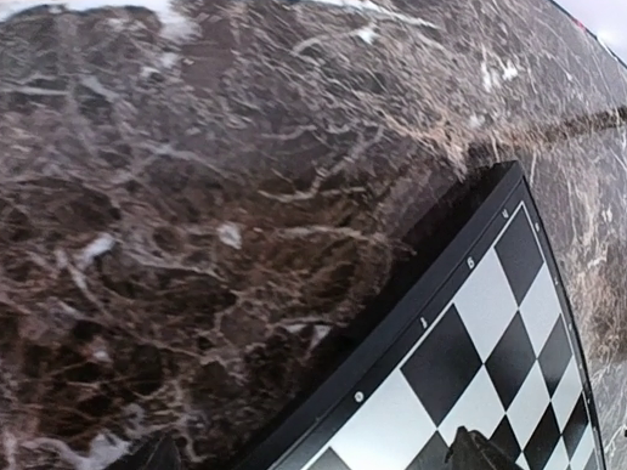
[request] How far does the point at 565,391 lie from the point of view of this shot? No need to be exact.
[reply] 20 centimeters
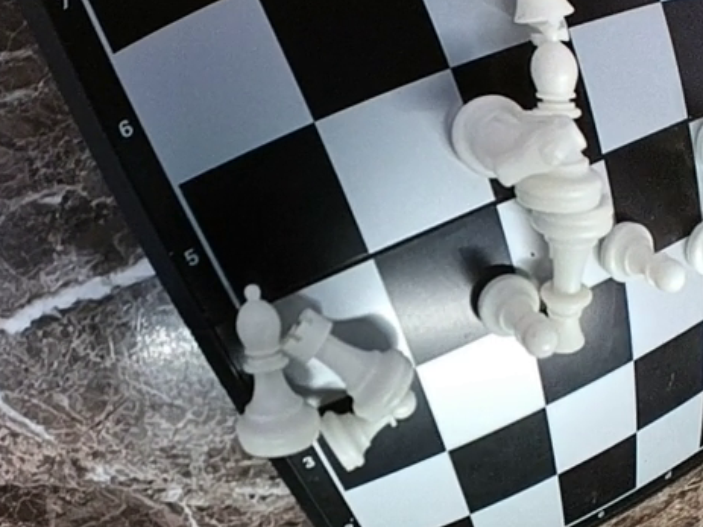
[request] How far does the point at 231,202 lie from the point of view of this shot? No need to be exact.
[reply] 11 centimeters
